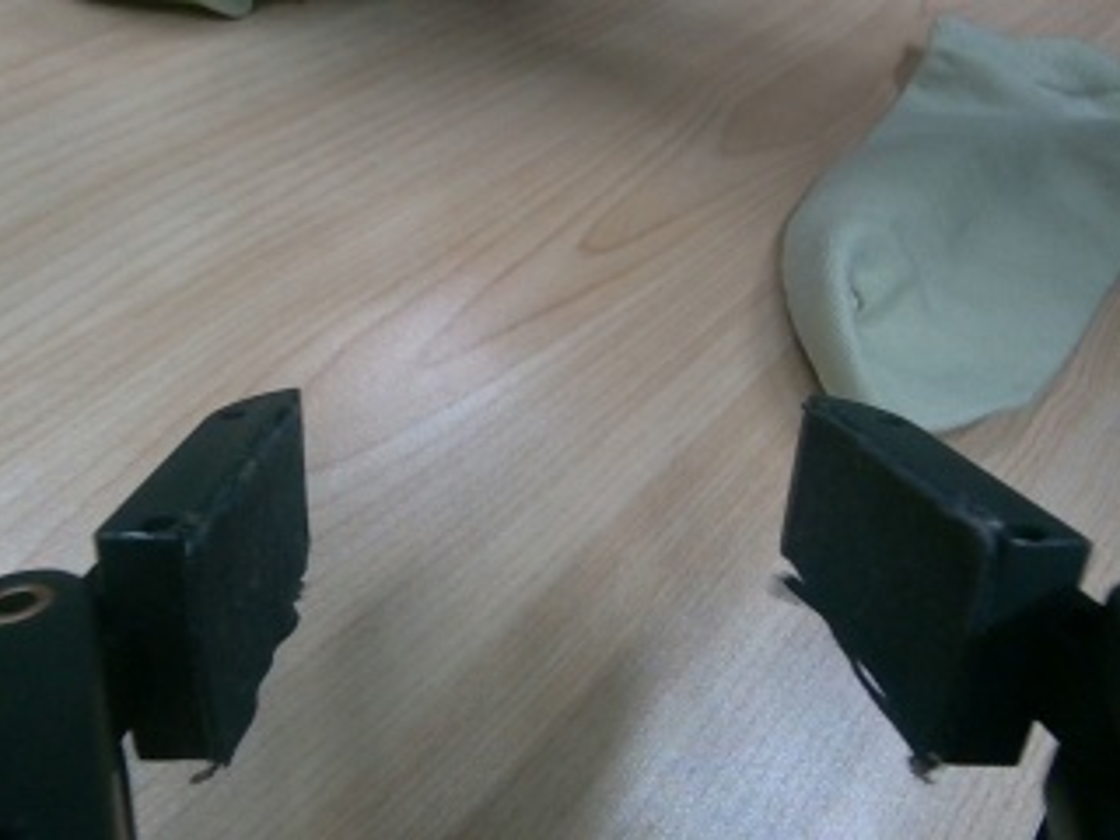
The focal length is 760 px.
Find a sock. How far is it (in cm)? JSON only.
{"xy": [967, 236], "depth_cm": 18.6}
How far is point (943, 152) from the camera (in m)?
0.197
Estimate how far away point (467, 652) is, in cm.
11.8
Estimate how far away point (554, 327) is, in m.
0.157
